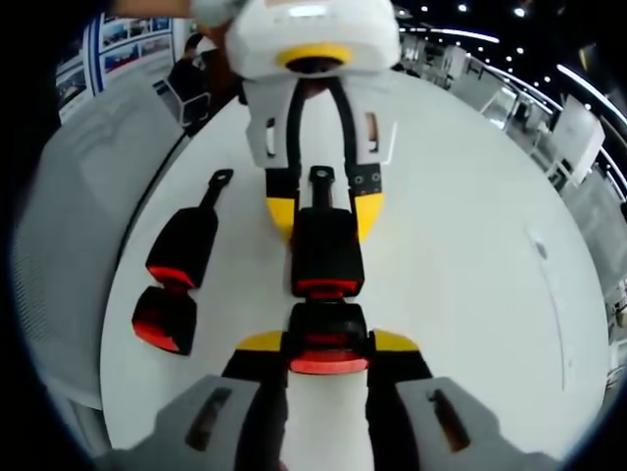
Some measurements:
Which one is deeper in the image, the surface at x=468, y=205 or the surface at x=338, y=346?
The surface at x=468, y=205, I'd say.

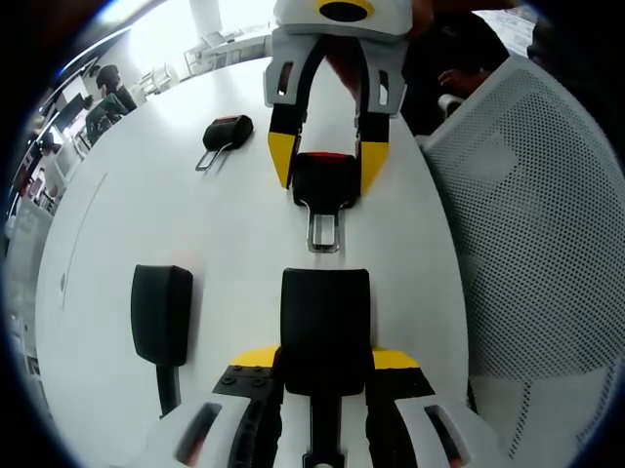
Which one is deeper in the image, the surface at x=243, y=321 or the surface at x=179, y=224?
The surface at x=179, y=224, I'd say.

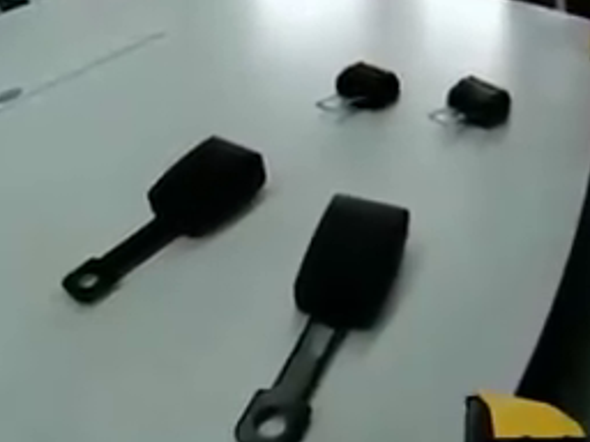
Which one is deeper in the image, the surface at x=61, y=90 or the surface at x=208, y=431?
The surface at x=61, y=90, I'd say.

